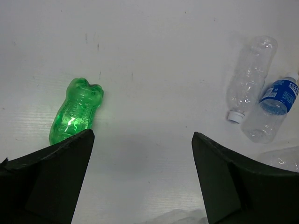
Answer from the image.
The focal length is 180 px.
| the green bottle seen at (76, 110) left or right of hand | left |
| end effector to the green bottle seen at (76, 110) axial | 10.6 centimetres |
